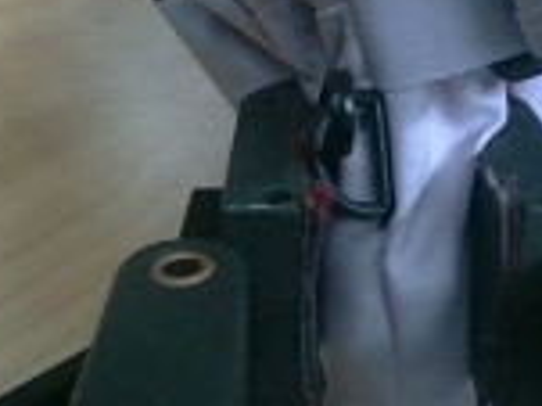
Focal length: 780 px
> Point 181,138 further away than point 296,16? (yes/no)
yes
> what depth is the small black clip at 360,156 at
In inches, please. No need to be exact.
About 3 in from the camera.
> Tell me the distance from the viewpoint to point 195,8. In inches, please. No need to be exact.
Its depth is about 4 in.
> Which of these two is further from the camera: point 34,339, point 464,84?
Looks like point 34,339.
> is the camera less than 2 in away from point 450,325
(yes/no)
no
